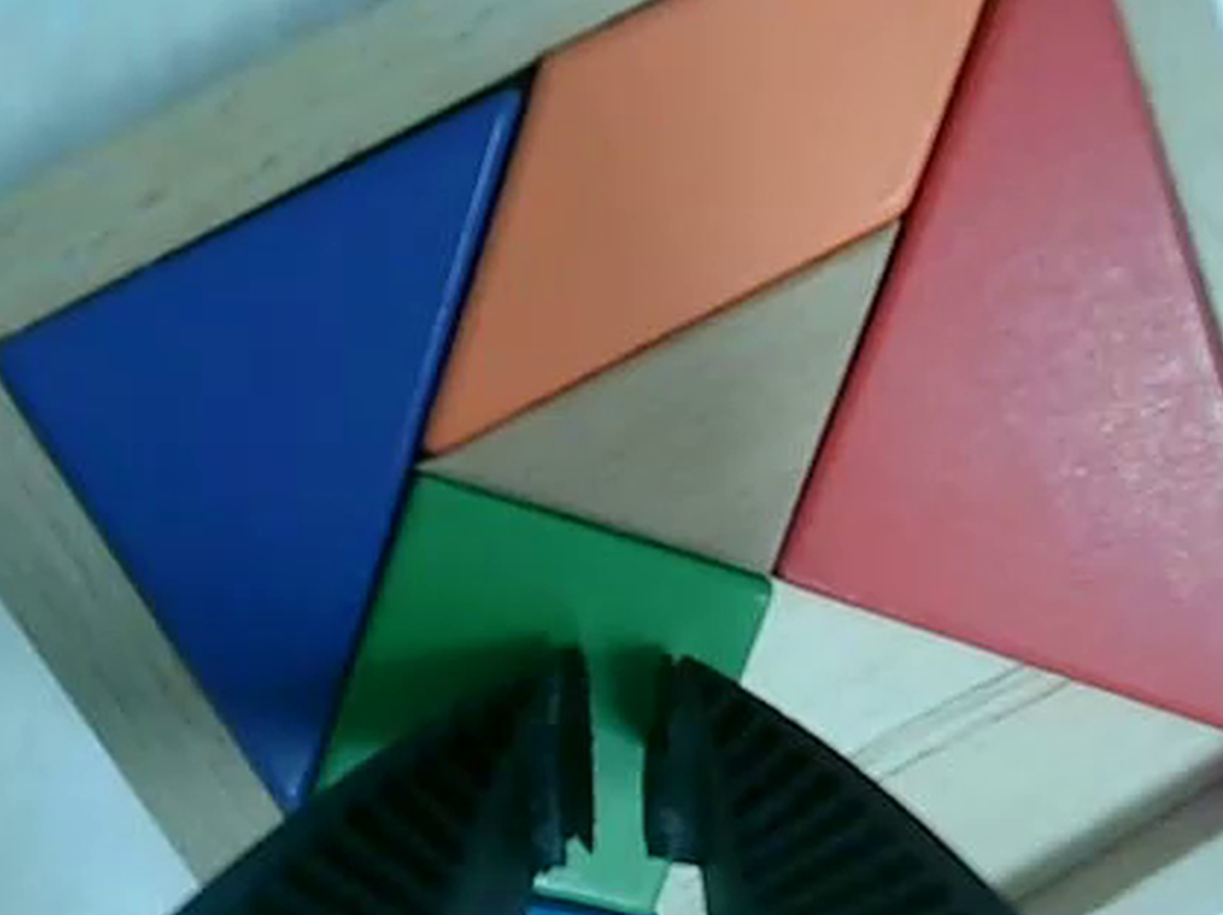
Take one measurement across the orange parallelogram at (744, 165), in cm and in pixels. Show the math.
Real size: about 2.5 cm
Edge pixels: (660, 2), (797, 268)
Size in pixels = sqrt((797 - 660)^2 + (268 - 2)^2) = 299 px
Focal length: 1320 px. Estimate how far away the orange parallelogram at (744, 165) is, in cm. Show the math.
Distance from the camera = focal length * real size / size in pixels = 1320 * 2.5 / 299 = 11.0 cm
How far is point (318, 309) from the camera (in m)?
0.112
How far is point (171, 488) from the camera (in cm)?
11.3
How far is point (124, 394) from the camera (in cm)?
11.0
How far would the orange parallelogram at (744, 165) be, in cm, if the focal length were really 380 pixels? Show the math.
Distance from the camera = focal length * real size / size in pixels = 380 * 2.5 / 299 = 3.2 cm
